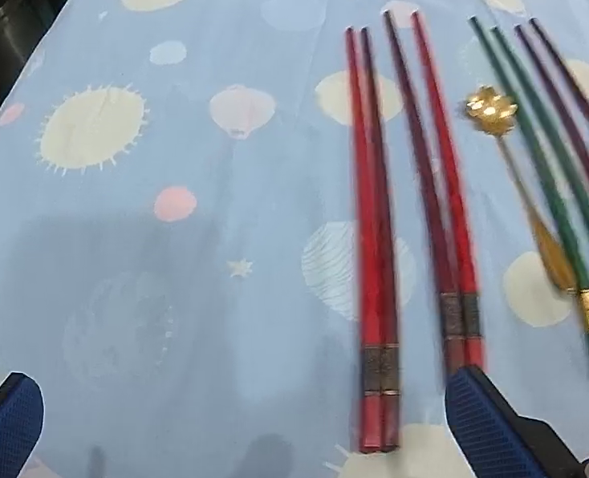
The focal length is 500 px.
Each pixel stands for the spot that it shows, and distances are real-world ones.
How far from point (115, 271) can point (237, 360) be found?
6.7 centimetres

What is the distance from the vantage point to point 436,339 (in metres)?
0.18

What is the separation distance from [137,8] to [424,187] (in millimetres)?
233

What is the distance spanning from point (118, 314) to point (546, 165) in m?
0.21

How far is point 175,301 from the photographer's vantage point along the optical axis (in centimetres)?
19.5

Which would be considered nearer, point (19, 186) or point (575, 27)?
point (19, 186)

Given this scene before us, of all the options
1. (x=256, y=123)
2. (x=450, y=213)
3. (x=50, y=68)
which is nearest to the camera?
(x=450, y=213)

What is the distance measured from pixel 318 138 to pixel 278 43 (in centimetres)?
8.0

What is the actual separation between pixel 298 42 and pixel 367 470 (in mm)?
232

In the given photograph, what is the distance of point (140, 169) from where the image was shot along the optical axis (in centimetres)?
23.0

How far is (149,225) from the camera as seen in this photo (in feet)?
0.70

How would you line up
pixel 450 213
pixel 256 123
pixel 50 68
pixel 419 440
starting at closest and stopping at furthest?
pixel 419 440, pixel 450 213, pixel 256 123, pixel 50 68

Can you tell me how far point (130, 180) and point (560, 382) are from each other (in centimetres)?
21.3

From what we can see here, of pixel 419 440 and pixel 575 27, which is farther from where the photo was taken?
pixel 575 27

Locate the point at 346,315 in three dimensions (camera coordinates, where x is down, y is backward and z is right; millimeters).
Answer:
(30, -191, 20)

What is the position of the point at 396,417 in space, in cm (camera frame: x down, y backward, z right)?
(6.4, -16.8, 3.8)

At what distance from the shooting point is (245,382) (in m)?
0.18

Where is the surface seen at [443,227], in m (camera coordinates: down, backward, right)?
(-0.005, -0.210, 0.065)

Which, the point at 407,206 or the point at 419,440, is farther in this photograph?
the point at 407,206

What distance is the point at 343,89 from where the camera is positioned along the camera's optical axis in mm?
257

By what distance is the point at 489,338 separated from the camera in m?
0.18

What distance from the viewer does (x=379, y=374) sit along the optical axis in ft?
0.58

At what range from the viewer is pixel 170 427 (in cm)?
16.9
